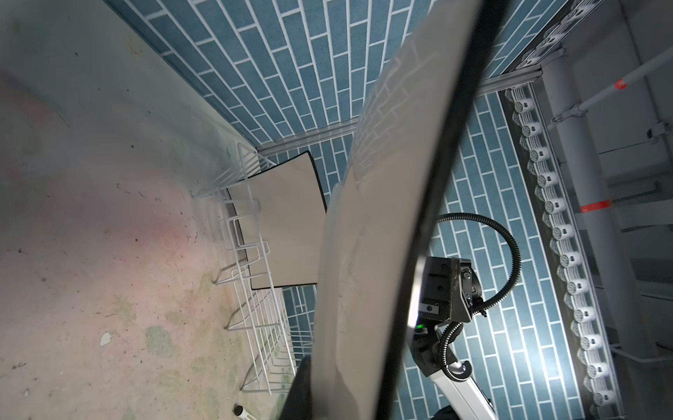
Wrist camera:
how far behind pixel x=169, y=284, depth-wise, is pixel x=475, y=197?
437 millimeters.
depth of pixel x=134, y=291
273 millimeters.
Find the depth of pixel x=240, y=217.
462 millimeters.
Say which is nearer to the lens: pixel x=401, y=40 or pixel x=514, y=178.
Pixel x=401, y=40.
Pixel x=48, y=287 — depth?
199 millimeters.
